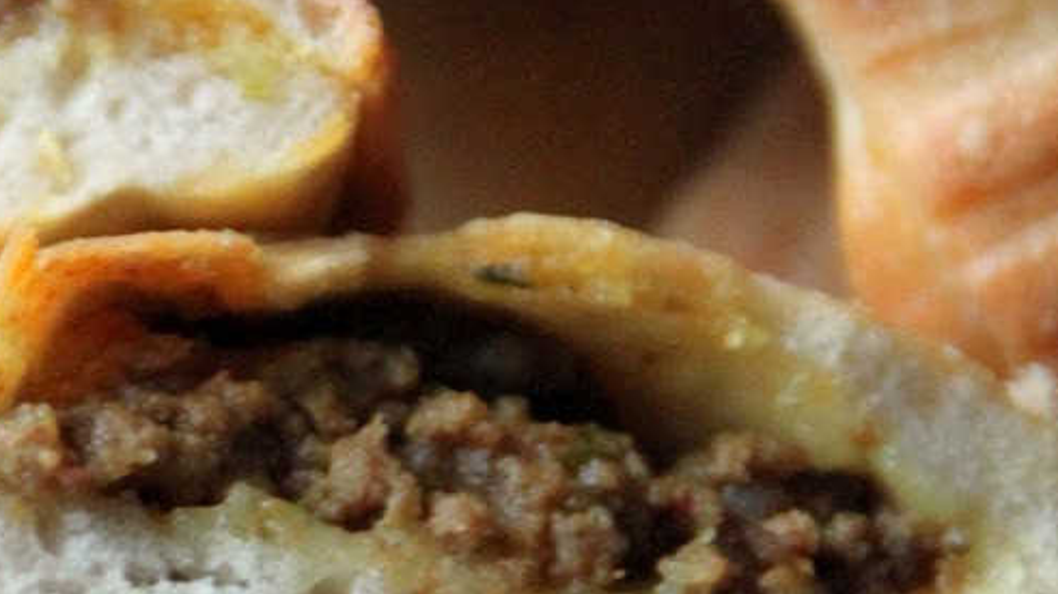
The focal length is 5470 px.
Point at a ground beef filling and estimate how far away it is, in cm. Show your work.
Position in the image: (485, 474)
Edges: (24, 405), (940, 562)
Apparent span = √((940 − 24)² + (562 − 405)²) = 929 px
Physical span ≈ 4.6 cm
Depth = focal length × physical span / apparent span = 5470 × 4.6 / 929 = 27.1 cm
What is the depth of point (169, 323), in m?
0.27
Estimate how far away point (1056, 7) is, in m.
0.28
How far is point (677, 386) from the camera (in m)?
0.27
